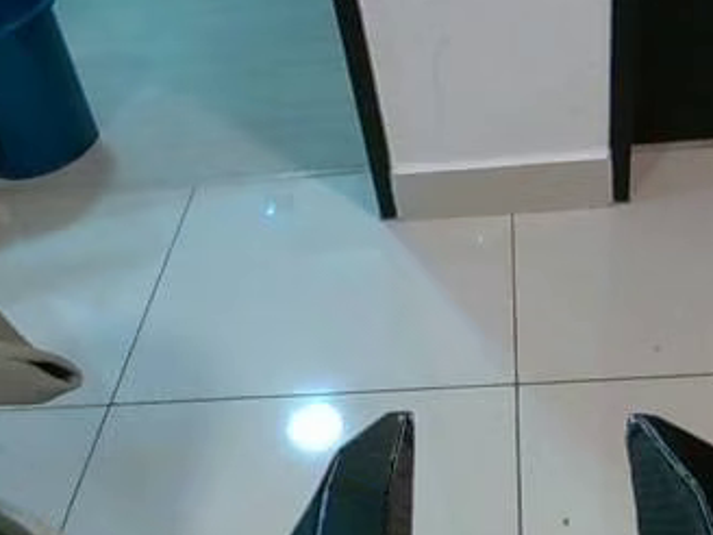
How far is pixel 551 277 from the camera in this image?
1149mm

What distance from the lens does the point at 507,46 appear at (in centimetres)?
110.5

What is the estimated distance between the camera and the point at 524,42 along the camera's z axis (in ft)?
3.600

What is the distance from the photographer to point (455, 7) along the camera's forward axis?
1.082 meters

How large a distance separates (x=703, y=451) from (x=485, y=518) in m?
0.861

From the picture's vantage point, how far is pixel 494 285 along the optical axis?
3.805 ft

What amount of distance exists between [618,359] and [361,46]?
0.504 meters

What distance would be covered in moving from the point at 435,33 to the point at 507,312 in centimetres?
35.8

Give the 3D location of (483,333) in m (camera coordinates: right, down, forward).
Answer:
(0.160, 0.084, 1.098)

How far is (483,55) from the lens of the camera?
43.98 inches

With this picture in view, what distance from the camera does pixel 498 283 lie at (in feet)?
3.802

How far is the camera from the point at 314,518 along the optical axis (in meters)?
0.085

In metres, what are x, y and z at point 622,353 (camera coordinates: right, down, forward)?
(0.318, 0.103, 1.028)

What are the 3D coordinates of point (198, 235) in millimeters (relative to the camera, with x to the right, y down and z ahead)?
(-235, -45, 1372)

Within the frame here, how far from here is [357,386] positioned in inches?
42.53
